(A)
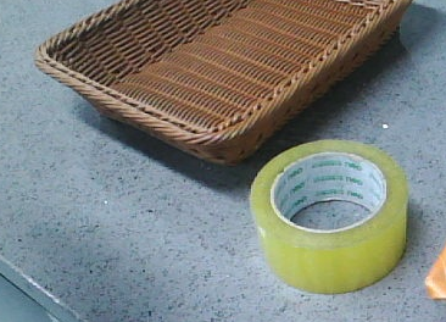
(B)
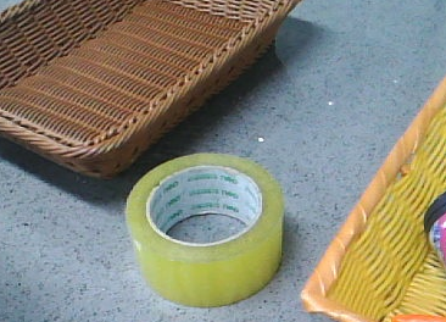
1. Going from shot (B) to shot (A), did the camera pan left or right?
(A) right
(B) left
(B) left
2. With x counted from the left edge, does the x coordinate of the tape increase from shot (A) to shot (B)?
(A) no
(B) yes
(A) no
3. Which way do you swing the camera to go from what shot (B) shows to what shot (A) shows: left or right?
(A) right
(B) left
(B) left
